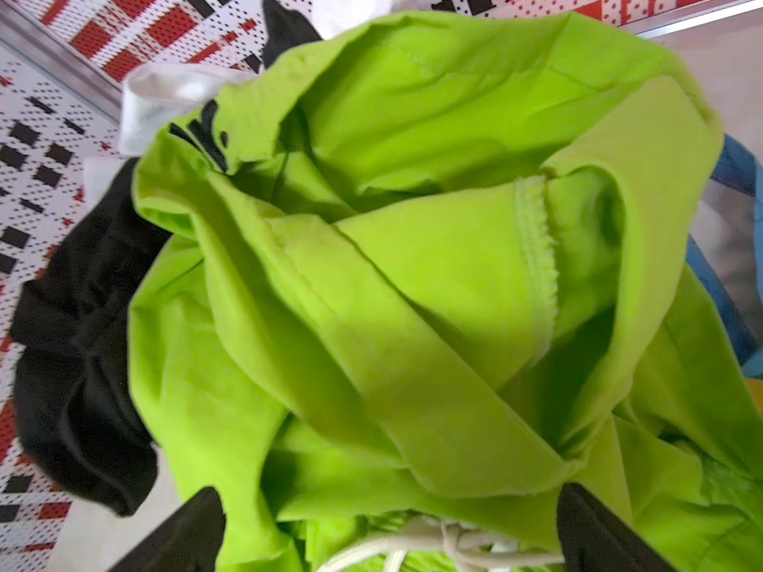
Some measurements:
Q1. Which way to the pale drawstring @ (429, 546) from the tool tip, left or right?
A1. right

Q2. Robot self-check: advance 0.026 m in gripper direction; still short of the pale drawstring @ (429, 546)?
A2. No.

